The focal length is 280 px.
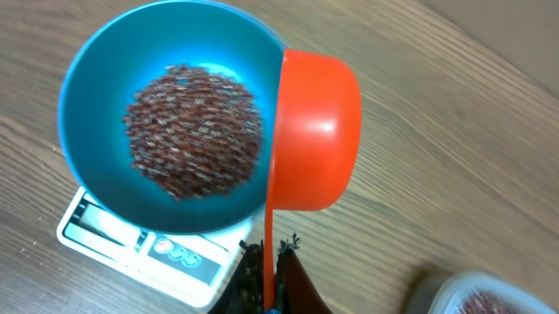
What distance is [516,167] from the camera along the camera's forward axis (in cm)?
35.5

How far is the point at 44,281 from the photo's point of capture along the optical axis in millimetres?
257

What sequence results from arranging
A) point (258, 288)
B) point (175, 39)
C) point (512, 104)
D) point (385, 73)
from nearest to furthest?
point (258, 288)
point (175, 39)
point (385, 73)
point (512, 104)

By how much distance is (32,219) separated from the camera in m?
0.26

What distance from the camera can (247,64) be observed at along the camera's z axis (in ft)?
0.82

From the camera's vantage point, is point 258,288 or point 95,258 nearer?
point 258,288

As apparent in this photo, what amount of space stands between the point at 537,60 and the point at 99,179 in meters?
0.53

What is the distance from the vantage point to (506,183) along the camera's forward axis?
35.0 cm

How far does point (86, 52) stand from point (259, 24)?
11.8cm

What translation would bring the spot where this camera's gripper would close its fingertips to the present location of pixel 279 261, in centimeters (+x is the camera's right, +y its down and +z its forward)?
(0.1, -0.6, -1.7)

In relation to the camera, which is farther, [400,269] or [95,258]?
[400,269]

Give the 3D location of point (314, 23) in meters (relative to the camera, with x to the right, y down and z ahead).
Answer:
(0.044, -0.153, 0.328)

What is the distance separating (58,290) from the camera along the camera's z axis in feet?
0.85

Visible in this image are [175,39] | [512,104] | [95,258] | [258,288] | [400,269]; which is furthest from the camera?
[512,104]

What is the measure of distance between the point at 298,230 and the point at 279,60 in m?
0.17

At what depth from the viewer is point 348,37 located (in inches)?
13.12

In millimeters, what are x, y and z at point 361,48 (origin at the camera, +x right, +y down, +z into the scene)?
(100, -127, 335)

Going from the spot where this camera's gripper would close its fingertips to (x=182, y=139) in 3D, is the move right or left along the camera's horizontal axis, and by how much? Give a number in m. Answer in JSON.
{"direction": "left", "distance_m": 0.081}

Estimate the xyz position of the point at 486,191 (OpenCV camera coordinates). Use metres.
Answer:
(0.256, 0.044, 0.344)

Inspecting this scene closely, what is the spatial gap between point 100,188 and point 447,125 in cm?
36.7

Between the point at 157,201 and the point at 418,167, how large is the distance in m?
0.28

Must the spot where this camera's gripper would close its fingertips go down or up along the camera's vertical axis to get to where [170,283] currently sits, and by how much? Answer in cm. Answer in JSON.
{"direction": "down", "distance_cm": 8.4}

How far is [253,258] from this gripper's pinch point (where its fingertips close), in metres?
0.02

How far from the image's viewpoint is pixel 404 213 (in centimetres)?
32.3

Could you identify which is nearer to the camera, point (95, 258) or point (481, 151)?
point (95, 258)

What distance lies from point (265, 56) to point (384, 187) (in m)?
0.20

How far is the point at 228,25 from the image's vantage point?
0.22 meters
